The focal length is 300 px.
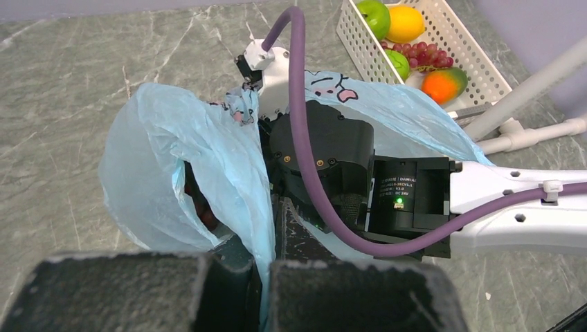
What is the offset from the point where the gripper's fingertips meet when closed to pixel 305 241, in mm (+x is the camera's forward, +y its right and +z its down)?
(-59, 10, 5)

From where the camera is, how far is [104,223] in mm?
363

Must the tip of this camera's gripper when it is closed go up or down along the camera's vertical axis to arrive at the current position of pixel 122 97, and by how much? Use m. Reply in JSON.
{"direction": "up", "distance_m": 0.123}

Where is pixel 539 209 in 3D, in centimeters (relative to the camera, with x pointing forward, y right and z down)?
(19.1, 16.0, 2.7)

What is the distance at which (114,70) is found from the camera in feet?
1.496

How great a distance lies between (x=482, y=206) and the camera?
0.643 ft

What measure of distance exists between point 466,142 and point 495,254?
297mm

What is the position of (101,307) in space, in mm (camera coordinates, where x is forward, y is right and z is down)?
(30, -20, 14)

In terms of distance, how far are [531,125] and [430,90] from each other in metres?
0.261

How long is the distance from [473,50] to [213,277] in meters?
0.665

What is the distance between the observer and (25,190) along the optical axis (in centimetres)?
36.0

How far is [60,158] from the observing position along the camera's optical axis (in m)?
0.384

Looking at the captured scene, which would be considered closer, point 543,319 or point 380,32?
point 543,319

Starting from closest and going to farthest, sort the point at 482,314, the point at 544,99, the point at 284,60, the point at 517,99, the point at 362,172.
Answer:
the point at 362,172
the point at 284,60
the point at 517,99
the point at 482,314
the point at 544,99

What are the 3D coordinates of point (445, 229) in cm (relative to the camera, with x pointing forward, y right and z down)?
(18.6, 9.6, 3.9)

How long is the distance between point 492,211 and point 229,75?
16.72 inches

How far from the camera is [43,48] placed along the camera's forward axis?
1.465 feet

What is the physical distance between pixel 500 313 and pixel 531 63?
61.6cm

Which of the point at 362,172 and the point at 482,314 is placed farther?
the point at 482,314

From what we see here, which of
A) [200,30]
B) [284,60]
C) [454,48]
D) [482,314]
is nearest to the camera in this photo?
[284,60]

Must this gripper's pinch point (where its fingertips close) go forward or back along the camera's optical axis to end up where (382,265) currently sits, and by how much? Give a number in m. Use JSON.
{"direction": "back", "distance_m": 0.116}

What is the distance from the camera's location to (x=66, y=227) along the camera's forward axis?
351mm

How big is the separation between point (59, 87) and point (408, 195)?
48.9 cm

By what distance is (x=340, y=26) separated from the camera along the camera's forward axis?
0.574 metres

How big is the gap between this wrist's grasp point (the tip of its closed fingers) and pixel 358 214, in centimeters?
8.5

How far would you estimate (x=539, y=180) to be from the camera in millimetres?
199
